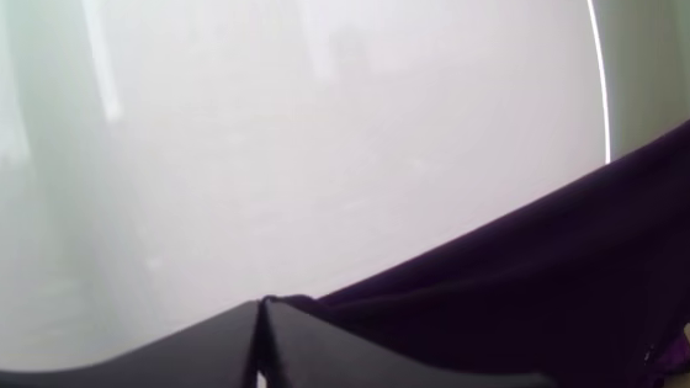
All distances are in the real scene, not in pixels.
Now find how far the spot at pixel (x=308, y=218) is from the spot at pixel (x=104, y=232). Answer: 26 centimetres
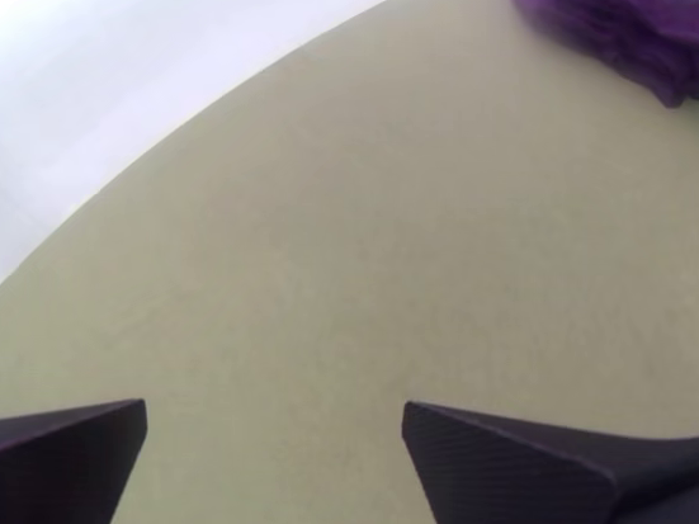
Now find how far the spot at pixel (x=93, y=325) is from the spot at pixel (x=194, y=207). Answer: 13 centimetres
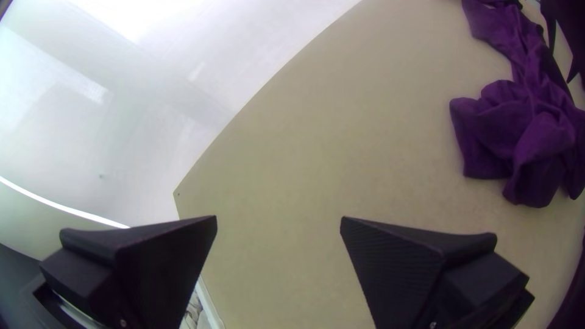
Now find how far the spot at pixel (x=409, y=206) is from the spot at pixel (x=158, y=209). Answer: 76 centimetres
